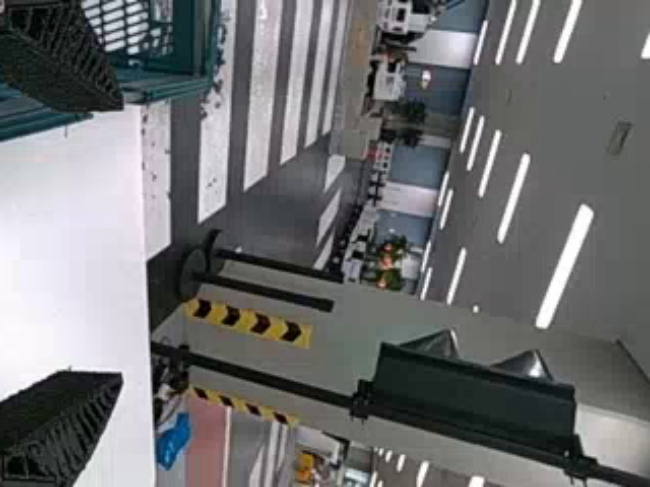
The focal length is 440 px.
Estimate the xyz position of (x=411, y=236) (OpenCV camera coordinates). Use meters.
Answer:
(2.836, -0.241, 14.978)

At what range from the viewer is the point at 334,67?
5.631m

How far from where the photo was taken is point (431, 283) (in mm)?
11479

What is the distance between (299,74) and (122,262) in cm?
387.3

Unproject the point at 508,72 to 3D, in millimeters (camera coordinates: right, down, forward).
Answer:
(3351, -3158, 8325)

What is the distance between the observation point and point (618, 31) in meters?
4.073

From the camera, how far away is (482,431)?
1681mm

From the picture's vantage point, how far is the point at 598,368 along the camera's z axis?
2.669m

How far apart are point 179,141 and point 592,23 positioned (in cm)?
466.3

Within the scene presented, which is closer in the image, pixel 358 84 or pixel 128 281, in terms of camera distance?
pixel 128 281

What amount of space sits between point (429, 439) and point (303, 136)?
326.9 centimetres

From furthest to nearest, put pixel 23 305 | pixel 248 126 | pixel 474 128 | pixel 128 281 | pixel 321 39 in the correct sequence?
pixel 474 128, pixel 321 39, pixel 248 126, pixel 128 281, pixel 23 305

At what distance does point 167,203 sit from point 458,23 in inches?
532.05

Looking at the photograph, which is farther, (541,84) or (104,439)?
(541,84)

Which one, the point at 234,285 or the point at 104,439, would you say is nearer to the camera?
the point at 104,439

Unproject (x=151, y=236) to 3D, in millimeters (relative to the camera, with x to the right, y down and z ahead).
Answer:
(-854, -35, 2100)

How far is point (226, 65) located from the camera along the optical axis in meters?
2.513

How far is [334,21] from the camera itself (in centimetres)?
504.4

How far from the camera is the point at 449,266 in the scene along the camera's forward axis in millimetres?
9705

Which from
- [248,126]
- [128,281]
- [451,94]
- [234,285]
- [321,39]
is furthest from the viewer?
[451,94]

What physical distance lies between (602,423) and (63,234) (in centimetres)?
268.0

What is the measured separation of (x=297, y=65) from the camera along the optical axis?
395.0 cm

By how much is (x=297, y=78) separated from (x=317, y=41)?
0.714 m
